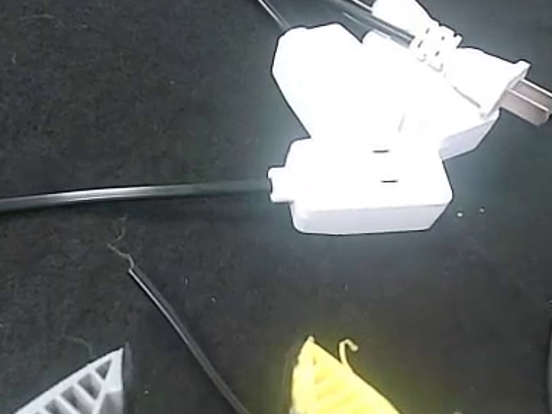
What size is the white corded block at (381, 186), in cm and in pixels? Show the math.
Actual size ≈ 5.6 cm
Edges: (273, 186), (449, 186)
Size in the image = 449 - 273 = 176 px
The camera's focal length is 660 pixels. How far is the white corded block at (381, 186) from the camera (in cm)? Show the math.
Depth = focal length · actual size / size in the image = 660 · 5.6 / 176 = 21.0 cm
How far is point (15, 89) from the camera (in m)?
0.235
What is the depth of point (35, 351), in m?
0.189
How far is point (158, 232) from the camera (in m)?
0.213
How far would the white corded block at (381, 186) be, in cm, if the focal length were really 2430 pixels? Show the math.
Depth = focal length · actual size / size in the image = 2430 · 5.6 / 176 = 77.3 cm
